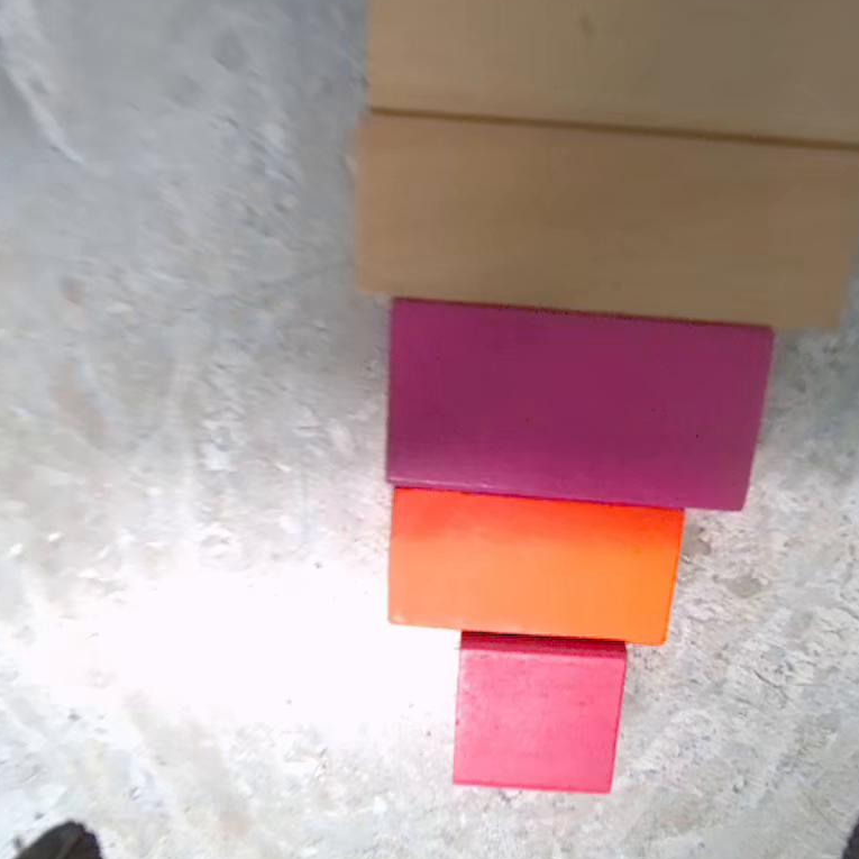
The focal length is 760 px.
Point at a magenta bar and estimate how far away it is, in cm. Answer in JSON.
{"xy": [538, 401], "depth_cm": 12.4}
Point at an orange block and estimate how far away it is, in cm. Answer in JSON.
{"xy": [500, 565], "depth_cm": 13.2}
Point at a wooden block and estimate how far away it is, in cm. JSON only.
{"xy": [538, 12], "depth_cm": 11.0}
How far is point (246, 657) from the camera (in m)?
0.154
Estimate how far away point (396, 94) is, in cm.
11.3
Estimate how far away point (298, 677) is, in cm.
15.5
